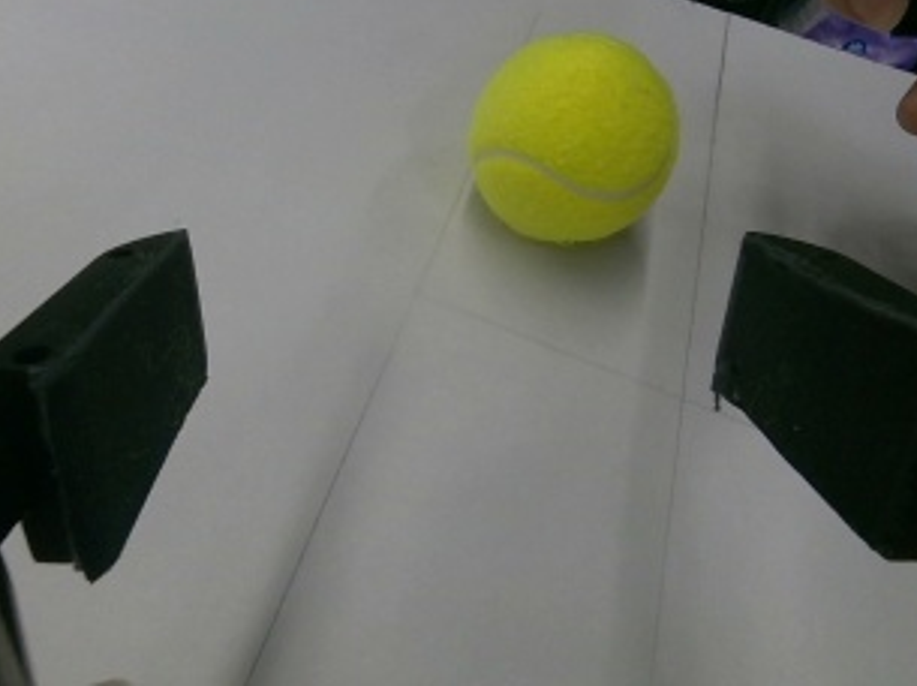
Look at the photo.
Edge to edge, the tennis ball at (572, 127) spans 0.062 m.
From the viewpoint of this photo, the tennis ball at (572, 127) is 0.185 m away.
